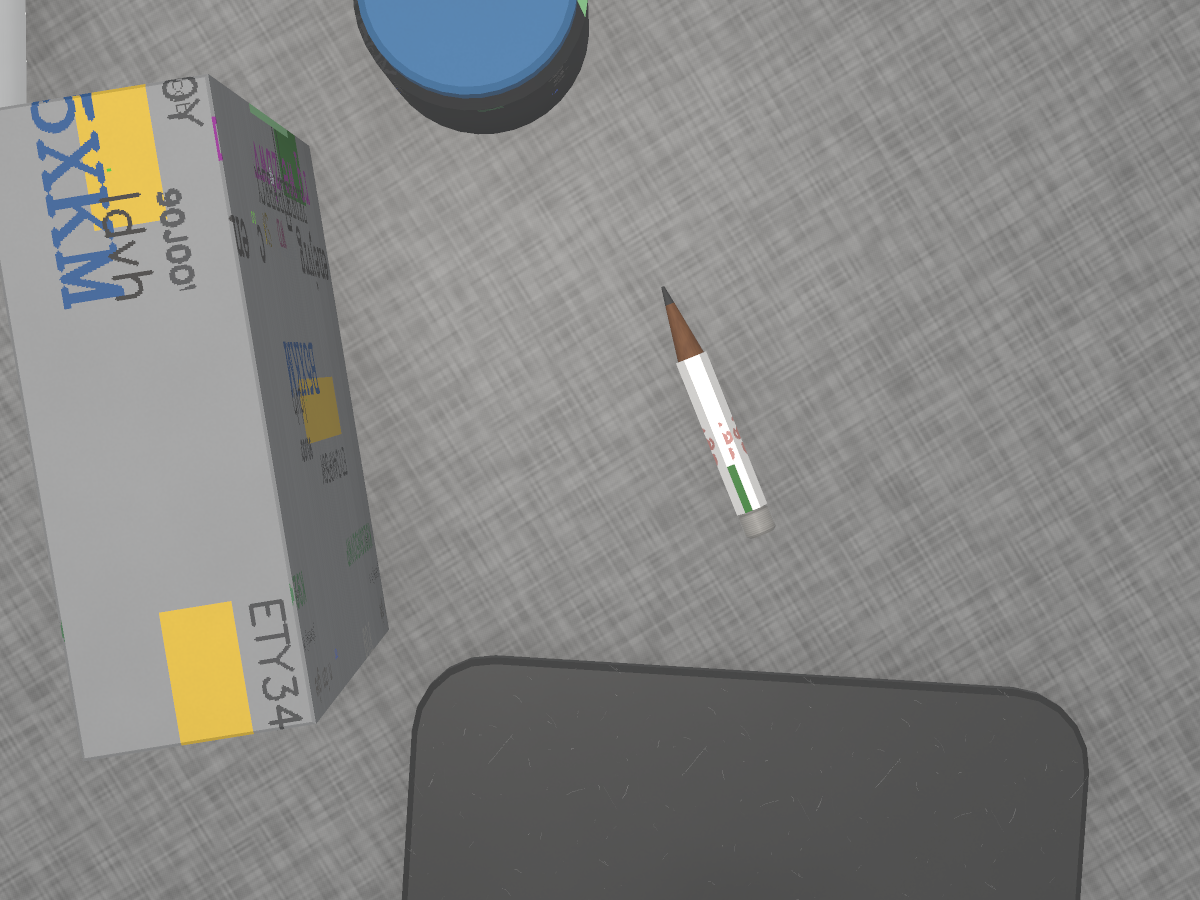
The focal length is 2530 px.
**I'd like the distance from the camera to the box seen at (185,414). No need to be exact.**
approx. 61 cm

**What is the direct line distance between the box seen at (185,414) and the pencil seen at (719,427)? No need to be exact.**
approx. 25 cm

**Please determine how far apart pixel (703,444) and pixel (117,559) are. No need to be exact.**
approx. 26 cm

